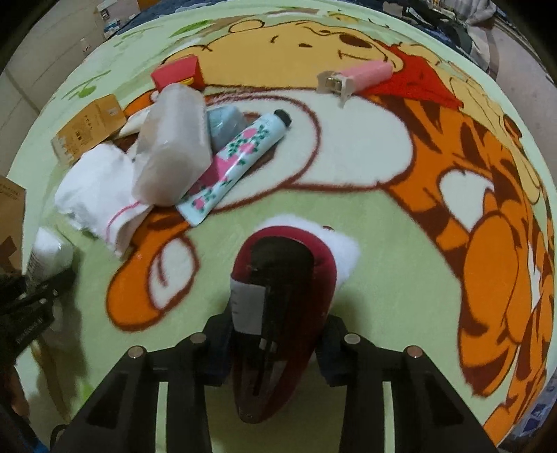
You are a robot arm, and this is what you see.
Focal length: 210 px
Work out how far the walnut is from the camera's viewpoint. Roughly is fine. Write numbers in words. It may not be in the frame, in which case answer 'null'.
null
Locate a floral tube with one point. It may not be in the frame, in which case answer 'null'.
<237, 164>
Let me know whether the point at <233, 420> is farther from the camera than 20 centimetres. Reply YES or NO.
NO.
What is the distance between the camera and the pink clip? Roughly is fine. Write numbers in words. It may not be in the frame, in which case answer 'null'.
Fifteen centimetres.
